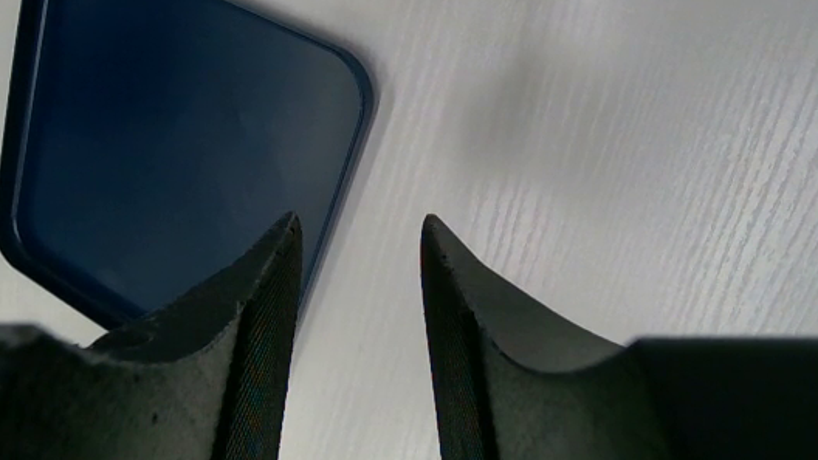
Along the tool's pointing axis, how far past the tip is the lid near (174, 118) in inches?
Answer: ~4.4 inches
In the photo, does the lid near (174, 118) appear to the left of the hand?
Answer: Yes
